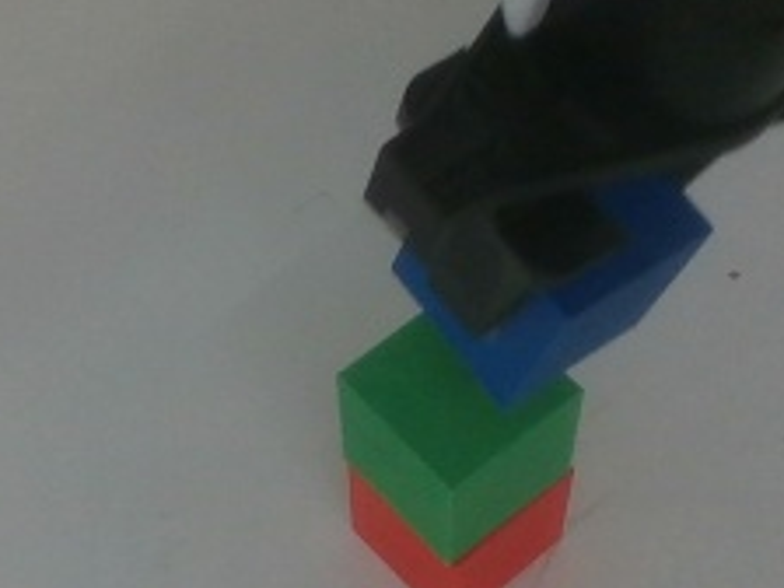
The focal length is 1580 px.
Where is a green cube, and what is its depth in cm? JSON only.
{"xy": [456, 456], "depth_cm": 42.2}
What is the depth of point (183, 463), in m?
0.557
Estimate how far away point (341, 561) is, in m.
0.533
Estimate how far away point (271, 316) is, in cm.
58.4
